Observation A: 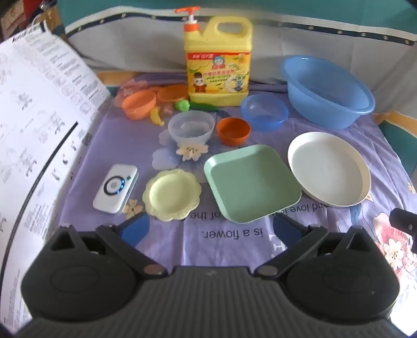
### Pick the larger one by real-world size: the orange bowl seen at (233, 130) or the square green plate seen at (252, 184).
the square green plate

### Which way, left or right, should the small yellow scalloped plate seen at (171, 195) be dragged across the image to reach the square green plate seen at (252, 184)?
right

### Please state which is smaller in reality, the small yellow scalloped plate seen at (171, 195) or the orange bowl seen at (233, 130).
the orange bowl

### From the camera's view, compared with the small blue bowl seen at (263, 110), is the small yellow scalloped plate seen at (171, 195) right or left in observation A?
left

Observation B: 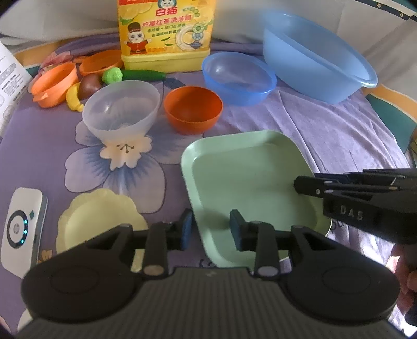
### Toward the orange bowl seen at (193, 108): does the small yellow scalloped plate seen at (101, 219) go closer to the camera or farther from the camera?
farther

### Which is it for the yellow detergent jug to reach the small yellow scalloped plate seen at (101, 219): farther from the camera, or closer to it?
closer

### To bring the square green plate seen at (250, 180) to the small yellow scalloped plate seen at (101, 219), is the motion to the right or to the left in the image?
left

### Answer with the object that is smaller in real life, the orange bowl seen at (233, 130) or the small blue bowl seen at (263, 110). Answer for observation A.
the orange bowl

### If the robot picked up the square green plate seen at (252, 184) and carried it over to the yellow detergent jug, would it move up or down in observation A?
up

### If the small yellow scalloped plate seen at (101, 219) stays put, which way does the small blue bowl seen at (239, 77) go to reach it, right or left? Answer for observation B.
left

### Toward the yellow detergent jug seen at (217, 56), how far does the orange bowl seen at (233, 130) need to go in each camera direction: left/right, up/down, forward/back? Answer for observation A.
left by 3.2 centimetres, up by 16.5 centimetres, back by 2.1 centimetres

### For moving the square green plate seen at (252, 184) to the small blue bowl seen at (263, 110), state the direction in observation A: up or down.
up

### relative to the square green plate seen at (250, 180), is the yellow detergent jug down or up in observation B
up

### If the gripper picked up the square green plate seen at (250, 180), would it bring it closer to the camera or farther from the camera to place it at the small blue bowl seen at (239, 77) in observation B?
farther

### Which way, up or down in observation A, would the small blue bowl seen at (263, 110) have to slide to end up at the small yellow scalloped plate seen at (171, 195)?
down

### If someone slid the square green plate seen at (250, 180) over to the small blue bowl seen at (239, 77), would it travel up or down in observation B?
up

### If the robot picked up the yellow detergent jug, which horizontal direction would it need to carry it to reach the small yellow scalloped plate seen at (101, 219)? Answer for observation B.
left

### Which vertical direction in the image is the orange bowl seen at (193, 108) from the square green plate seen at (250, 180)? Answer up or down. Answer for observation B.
up

